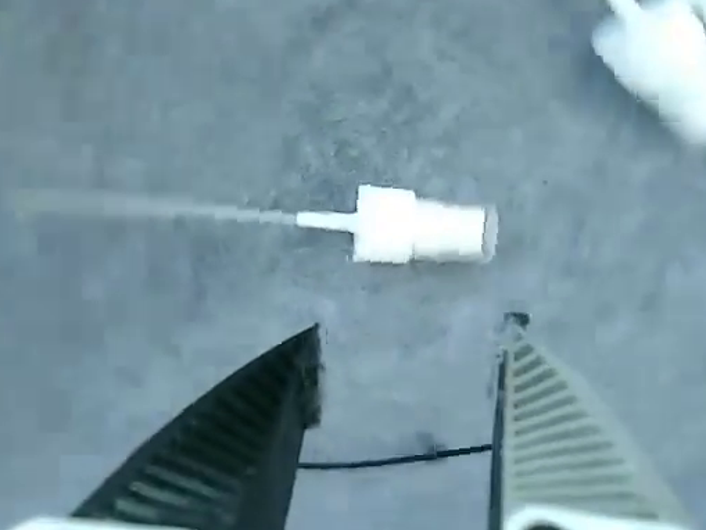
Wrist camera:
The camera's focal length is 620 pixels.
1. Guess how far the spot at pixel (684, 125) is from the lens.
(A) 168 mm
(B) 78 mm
(A) 168 mm
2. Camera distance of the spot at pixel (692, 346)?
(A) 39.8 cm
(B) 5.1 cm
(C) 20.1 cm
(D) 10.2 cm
(C) 20.1 cm
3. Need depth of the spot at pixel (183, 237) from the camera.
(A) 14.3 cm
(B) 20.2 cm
(B) 20.2 cm
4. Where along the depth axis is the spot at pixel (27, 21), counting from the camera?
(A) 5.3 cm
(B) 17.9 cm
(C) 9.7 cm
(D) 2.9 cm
(B) 17.9 cm
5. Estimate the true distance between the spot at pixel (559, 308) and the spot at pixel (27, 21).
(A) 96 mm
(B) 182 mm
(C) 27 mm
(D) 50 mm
(B) 182 mm
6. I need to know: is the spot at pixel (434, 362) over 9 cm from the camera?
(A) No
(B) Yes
(B) Yes
